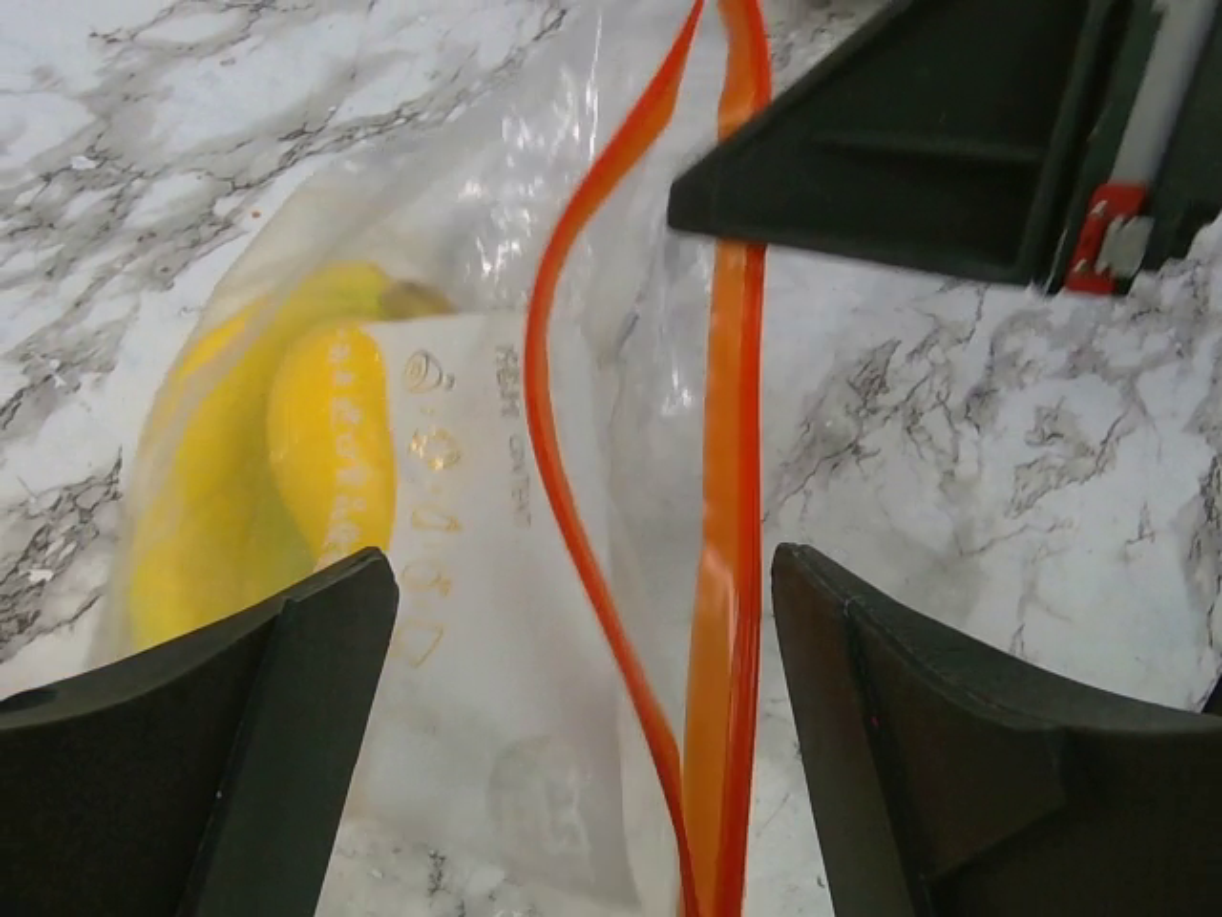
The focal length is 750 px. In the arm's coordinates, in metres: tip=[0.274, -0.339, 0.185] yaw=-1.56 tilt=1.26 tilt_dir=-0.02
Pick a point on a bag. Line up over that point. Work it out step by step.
Bag: pixel (464, 295)
Going straight down, the gripper lands at: (558, 671)
Gap right in the image: about -0.049 m
Gap up in the image: about 0.175 m
Image right, in the arm's axes = (cos(yaw), sin(yaw)) = (cos(-1.56), sin(-1.56)) = (0.011, -1.000)
Image up, in the arm's axes = (-sin(yaw), cos(yaw)) = (1.000, 0.011)
Move = gap right * image right + gap up * image up = -0.049 * (0.011, -1.000) + 0.175 * (1.000, 0.011) = (0.174, 0.051) m
Target = tip + move = (0.274, -0.339) + (0.174, 0.051) = (0.448, -0.288) m
Distance to move = sqrt(0.174^2 + 0.051^2) = 0.181 m
Lined up already (within 0.02 m)? 0.181 >= 0.02, so no
